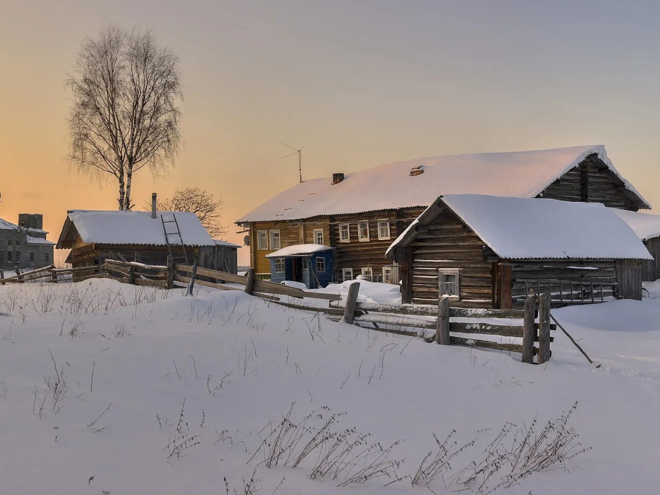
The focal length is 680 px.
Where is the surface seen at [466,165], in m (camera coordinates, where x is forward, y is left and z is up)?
(37.63, -7.39, 4.47)

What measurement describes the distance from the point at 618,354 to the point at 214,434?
11.4 metres

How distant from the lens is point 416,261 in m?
24.5

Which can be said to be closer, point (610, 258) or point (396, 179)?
point (610, 258)

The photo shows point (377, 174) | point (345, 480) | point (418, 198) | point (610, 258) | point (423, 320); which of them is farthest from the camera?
point (377, 174)

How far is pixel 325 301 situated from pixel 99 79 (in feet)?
53.0

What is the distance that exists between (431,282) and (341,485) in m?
19.0

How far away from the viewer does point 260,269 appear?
4231 cm

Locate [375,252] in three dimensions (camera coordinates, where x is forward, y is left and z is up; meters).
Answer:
(35.43, -2.31, -0.23)

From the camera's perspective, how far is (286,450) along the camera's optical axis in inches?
232

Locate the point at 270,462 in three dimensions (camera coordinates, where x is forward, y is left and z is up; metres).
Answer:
(5.50, 0.49, -1.74)

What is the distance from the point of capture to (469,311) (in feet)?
40.6

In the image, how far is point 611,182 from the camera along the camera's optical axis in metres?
35.5

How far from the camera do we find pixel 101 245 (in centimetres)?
3306

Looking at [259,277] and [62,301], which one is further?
[259,277]

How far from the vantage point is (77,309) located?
1214 centimetres

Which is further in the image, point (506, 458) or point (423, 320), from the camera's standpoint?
point (423, 320)

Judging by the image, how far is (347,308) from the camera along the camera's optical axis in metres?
13.8

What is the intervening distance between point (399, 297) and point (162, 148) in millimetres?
14404

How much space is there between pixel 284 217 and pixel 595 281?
19896 millimetres

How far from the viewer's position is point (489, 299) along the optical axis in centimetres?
2234

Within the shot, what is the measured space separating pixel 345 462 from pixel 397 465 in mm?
450

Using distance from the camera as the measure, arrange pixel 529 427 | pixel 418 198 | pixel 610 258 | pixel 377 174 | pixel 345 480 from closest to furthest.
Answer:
pixel 345 480
pixel 529 427
pixel 610 258
pixel 418 198
pixel 377 174
